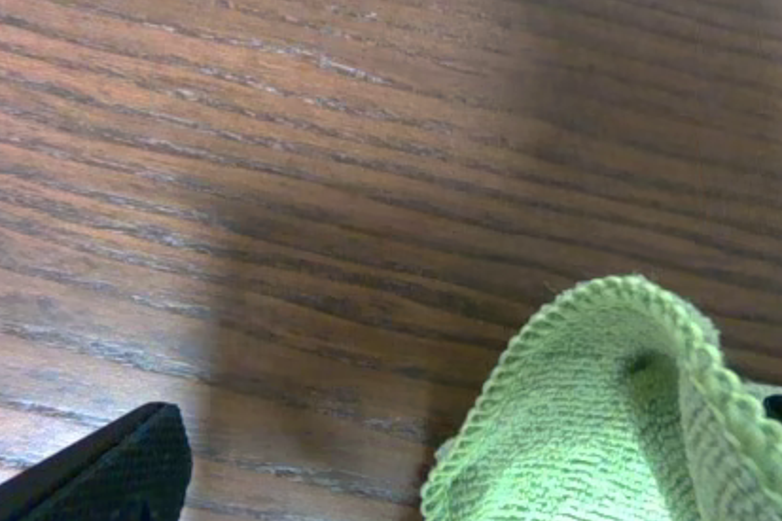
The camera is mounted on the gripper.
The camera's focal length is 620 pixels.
[request] hmm, the cloth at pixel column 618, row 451... left of my hand or right?
(A) left (B) right
[reply] B
